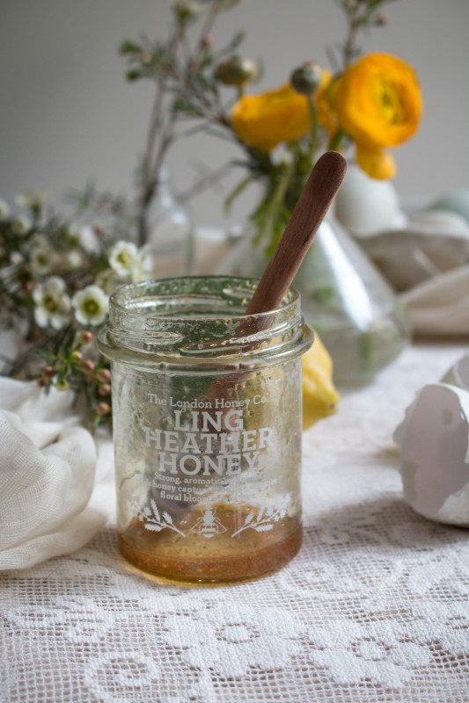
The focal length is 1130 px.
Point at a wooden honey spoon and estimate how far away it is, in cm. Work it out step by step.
Pixel: (298, 232)
Edge pixels: (258, 313), (339, 153)
Size in pixels = √((339 − 258)² + (313 − 153)²) = 179 px
Real size ≈ 6.2 cm
Distance from the camera = focal length × real size ÷ size in pixels = 1130 × 6.2 ÷ 179 = 39.1 cm
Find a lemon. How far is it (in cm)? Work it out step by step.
Pixel: (318, 384)
Edge pixels: (316, 422), (318, 336)
Size in pixels = √((318 − 316)² + (422 − 336)²) = 86 px
Real size ≈ 3.6 cm
Distance from the camera = focal length × real size ÷ size in pixels = 1130 × 3.6 ÷ 86 = 47.3 cm
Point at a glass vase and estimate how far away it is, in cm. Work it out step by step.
Pixel: (339, 301)
Edge pixels: (245, 235), (397, 356)
Size in pixels = √((397 − 245)² + (356 − 235)²) = 194 px
Real size ≈ 9.8 cm
Distance from the camera = focal length × real size ÷ size in pixels = 1130 × 9.8 ÷ 194 = 57.1 cm
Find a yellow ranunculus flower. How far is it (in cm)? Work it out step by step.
Pixel: (377, 109)
Edge pixels: (376, 177), (379, 54)
Size in pixels = √((379 − 376)² + (177 − 54)²) = 123 px
Real size ≈ 5.9 cm
Distance from the camera = focal length × real size ÷ size in pixels = 1130 × 5.9 ÷ 123 = 54.2 cm
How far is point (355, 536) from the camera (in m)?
0.437
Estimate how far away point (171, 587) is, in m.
0.404
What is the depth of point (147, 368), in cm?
39.3
